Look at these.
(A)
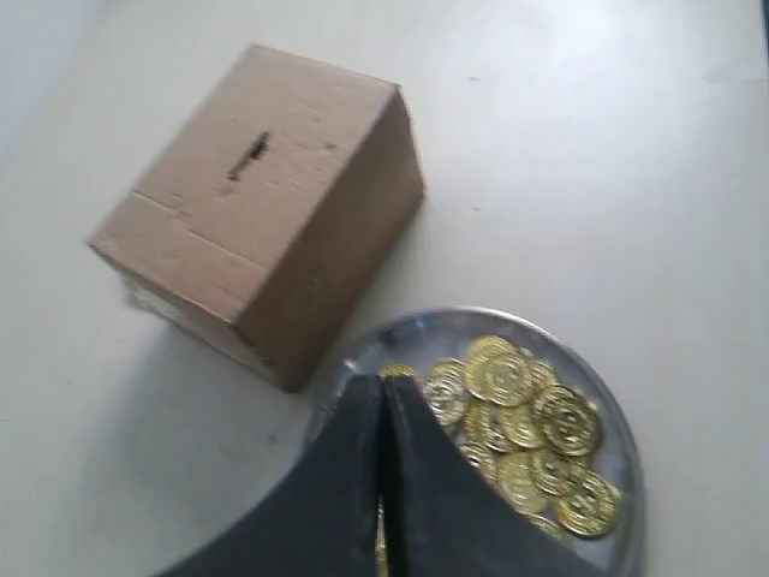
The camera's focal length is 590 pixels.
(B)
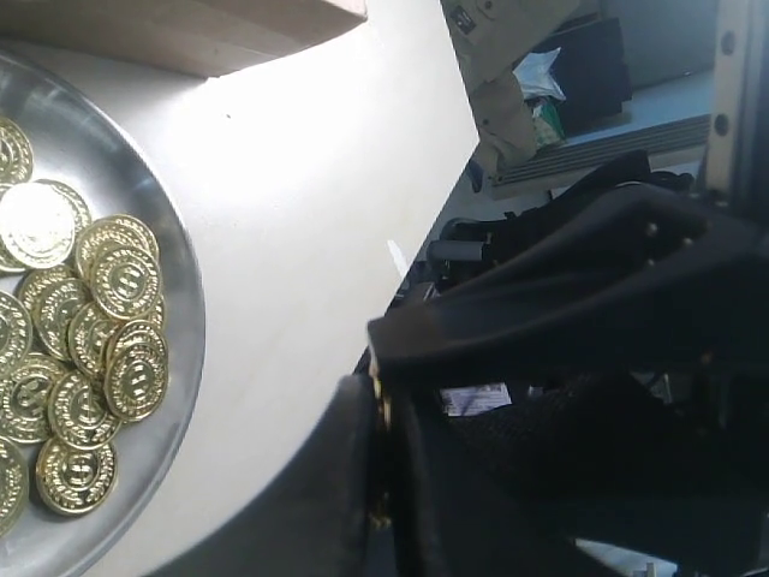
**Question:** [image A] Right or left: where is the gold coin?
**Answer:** right

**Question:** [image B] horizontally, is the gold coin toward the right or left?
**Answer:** left

